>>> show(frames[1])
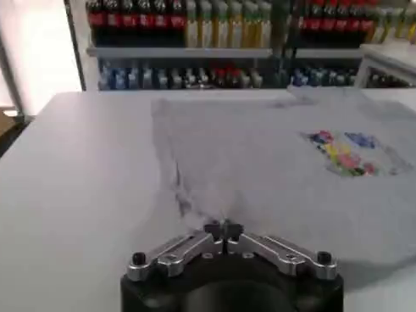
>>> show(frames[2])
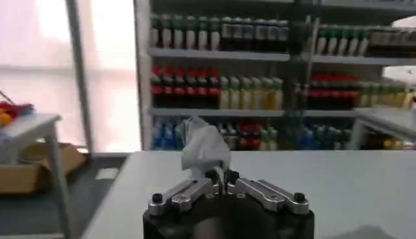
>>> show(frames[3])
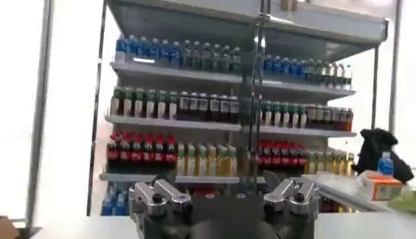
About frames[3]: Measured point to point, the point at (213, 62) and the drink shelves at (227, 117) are 40 cm apart.
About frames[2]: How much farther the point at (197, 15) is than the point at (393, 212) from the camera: 115 cm.
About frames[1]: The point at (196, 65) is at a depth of 158 cm.
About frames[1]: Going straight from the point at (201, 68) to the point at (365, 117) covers 108 cm.
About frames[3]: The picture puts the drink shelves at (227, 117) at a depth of 154 cm.
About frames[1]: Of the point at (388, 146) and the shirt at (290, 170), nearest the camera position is the shirt at (290, 170).
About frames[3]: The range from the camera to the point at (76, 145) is 178 cm.
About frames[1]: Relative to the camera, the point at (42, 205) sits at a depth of 35 cm.
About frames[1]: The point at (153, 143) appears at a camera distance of 49 cm.
